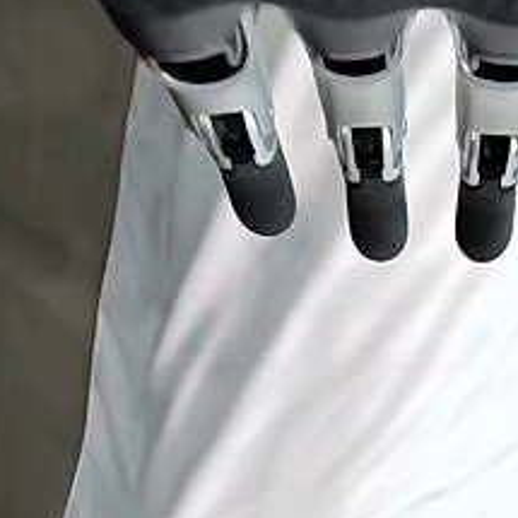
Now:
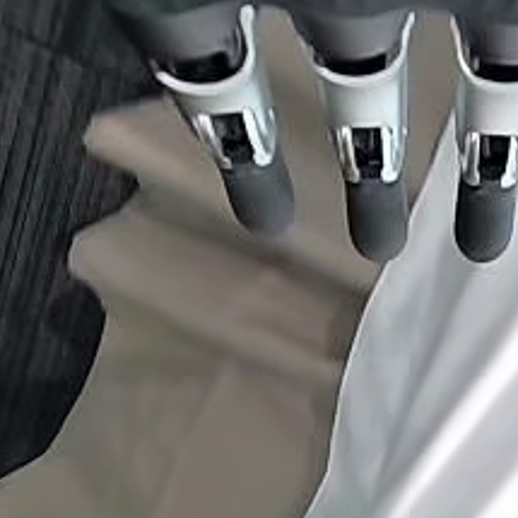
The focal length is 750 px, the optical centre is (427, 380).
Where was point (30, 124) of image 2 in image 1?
out of view
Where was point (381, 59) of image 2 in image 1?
on the gripper
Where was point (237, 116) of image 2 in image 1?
on the gripper
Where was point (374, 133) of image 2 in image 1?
on the gripper
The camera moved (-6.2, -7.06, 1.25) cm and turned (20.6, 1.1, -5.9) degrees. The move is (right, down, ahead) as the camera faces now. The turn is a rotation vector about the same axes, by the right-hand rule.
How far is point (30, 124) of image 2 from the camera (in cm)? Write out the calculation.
Same point in image 1: out of view, so can't triangulate
Depth: about 58.9 cm
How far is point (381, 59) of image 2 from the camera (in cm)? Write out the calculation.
Same point in image 1: it moves with the camera, so can't triangulate
Depth: about 12.7 cm
